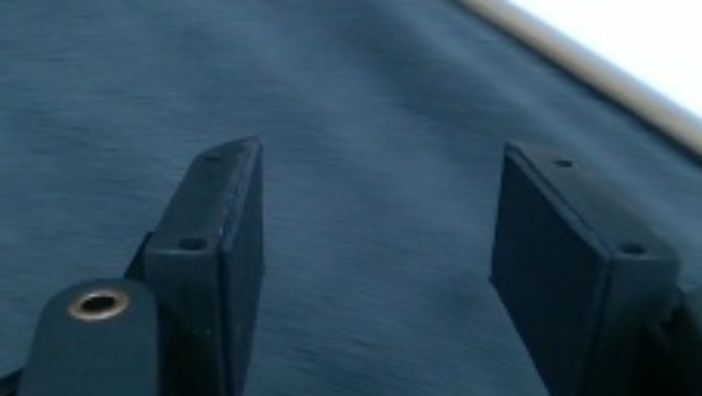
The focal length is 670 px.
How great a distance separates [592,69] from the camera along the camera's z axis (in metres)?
0.219

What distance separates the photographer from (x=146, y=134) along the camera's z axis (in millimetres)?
181

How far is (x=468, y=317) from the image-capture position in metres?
0.166

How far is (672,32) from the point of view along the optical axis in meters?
0.229

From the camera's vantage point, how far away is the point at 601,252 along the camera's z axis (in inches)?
2.99

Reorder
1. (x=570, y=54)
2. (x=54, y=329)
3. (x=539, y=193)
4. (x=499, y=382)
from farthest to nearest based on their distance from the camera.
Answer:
(x=570, y=54), (x=499, y=382), (x=539, y=193), (x=54, y=329)

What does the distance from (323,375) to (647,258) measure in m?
0.092

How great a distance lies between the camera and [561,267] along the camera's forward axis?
86mm

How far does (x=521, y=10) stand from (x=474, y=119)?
47 mm

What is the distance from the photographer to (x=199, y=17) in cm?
21.2

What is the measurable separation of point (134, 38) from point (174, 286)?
0.484 feet

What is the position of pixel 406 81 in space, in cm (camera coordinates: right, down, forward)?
(1.7, -3.6, 21.1)

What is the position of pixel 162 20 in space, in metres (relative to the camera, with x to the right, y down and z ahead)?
(-0.060, -0.056, 0.208)

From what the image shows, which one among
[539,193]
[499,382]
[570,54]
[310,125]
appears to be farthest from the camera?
[570,54]

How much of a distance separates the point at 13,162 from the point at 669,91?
0.190m

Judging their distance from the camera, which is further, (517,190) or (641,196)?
(641,196)

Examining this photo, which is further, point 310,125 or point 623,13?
point 623,13

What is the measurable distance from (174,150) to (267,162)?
0.025 meters

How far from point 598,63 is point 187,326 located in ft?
0.596

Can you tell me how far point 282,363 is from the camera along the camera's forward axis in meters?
0.151

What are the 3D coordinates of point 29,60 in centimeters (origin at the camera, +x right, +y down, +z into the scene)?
(-9.2, -4.0, 18.8)

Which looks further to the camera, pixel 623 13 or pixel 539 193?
pixel 623 13

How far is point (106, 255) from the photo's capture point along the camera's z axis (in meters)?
0.158
